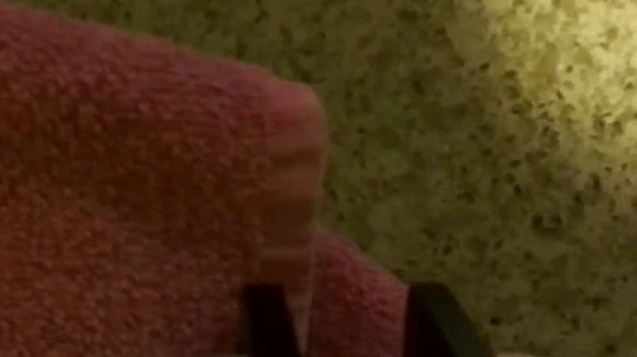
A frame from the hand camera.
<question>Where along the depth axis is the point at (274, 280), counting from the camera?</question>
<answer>About 0.161 m</answer>
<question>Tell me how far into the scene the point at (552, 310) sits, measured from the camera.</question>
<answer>About 0.231 m</answer>
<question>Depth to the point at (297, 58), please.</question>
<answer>About 0.210 m</answer>
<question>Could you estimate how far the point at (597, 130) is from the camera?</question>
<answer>About 0.236 m</answer>
